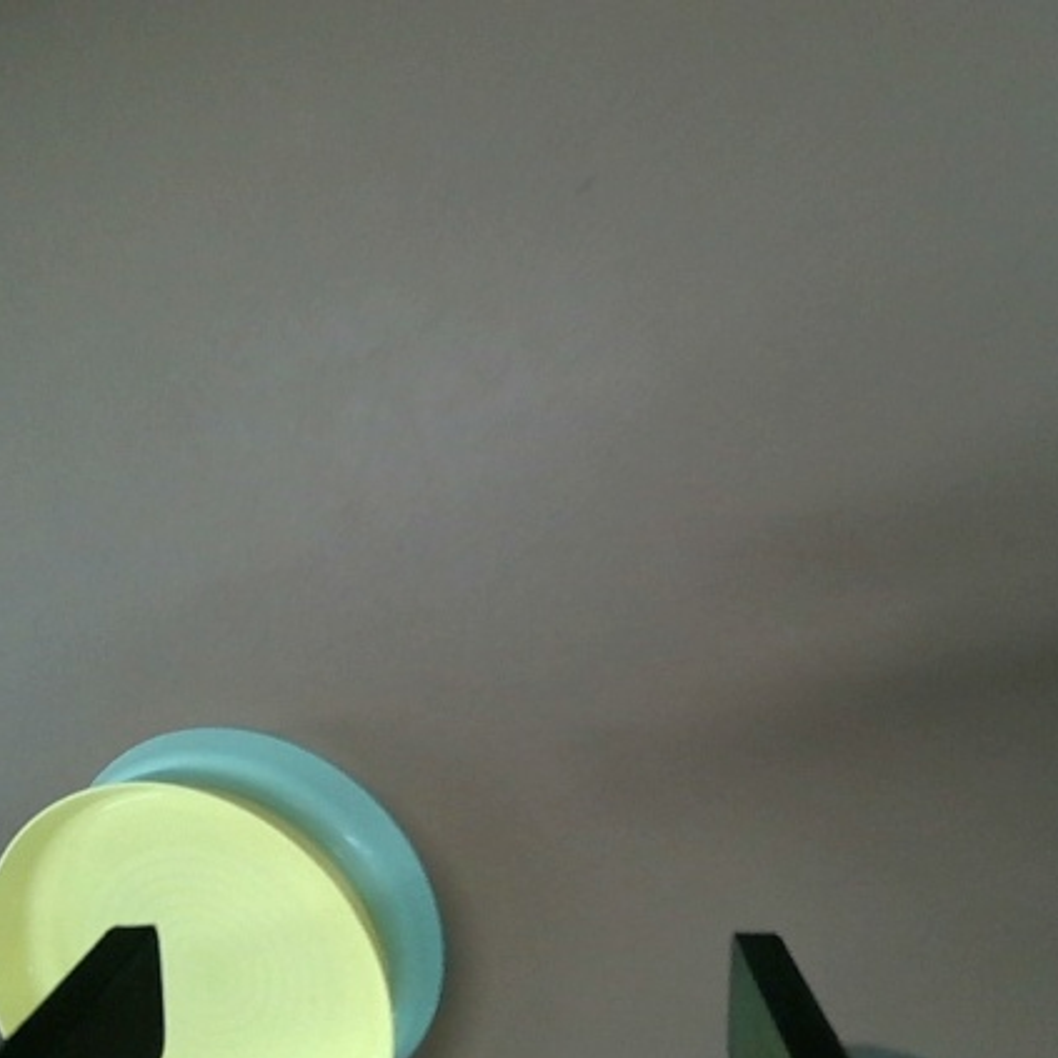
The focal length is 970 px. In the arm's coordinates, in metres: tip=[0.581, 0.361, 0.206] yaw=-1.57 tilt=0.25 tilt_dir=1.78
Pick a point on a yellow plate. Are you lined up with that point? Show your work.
Yellow plate: at (191, 1016)
Going straight down, the gripper lands at: (619, 676)
Offset right in the picture: about -0.184 m
Offset up in the picture: about -0.158 m
Picture right, in the arm's axes = (cos(yaw), sin(yaw)) = (cos(-1.57), sin(-1.57)) = (0.001, -1.000)
Picture up, in the arm's axes = (-sin(yaw), cos(yaw)) = (1.000, 0.001)
Move = offset right * picture right + offset up * picture up = -0.184 * (0.001, -1.000) + (-0.158) * (1.000, 0.001) = (-0.158, 0.184) m
New position = tip + move = (0.581, 0.361) + (-0.158, 0.184) = (0.423, 0.545) m
Length of the move = sqrt((-0.158)^2 + 0.184^2) = 0.243 m
Lined up (within 0.02 m)? 0.243 >= 0.02, so no
